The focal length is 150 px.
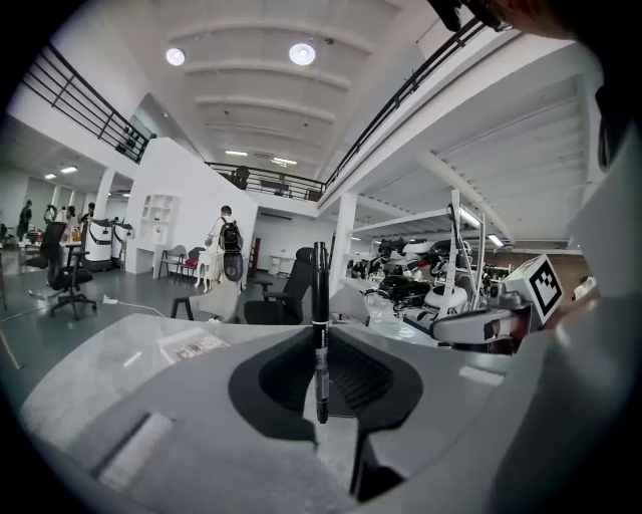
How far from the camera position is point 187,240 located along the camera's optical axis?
9.537 ft

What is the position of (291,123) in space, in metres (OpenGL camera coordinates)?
(-1.206, 5.480, -5.159)

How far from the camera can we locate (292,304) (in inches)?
61.32

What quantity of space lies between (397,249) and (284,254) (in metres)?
4.604

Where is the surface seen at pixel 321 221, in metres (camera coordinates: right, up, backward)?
(0.060, 1.302, -5.995)

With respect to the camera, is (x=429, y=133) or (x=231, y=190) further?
(x=231, y=190)

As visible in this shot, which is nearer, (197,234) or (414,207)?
(197,234)

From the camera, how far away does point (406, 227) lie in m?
1.692

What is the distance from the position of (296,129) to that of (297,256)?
6.670 metres

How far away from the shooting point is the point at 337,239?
9.661 ft

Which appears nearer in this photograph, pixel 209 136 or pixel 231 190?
pixel 231 190

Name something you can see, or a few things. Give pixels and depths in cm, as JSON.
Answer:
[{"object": "black marker", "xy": [319, 332], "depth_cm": 9.6}]

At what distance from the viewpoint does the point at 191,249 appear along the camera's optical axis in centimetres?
294.0

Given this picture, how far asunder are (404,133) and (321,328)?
214.2 cm

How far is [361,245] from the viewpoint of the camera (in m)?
6.851

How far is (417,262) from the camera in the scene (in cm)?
111.9

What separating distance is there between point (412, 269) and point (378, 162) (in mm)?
1565

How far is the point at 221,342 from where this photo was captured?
398 mm
